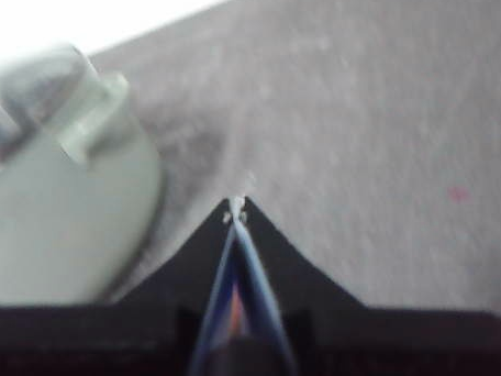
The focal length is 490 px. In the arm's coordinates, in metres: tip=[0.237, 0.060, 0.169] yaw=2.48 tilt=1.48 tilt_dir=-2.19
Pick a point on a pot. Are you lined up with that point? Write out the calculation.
Pot: pixel (20, 195)
Where the gripper would land if lowered vertically: below the image
Offset right in the image ≈ -0.161 m
Offset up in the image ≈ 0.143 m
Image right, in the arm's axes = (cos(yaw), sin(yaw)) = (cos(2.48), sin(2.48)) = (-0.789, 0.614)
Image up, in the arm's axes = (-sin(yaw), cos(yaw)) = (-0.614, -0.789)
Move = offset right · image right + offset up · image up = -0.161 · (-0.789, 0.614) + 0.143 · (-0.614, -0.789) = (0.039, -0.212) m
New position = tip + move = (0.237, 0.060) + (0.039, -0.212) = (0.276, -0.152) m
Length of the move = √(0.039² + (-0.212)²) = 0.216 m
Lined up (within 0.02 m)? 0.216 ≥ 0.02, so no
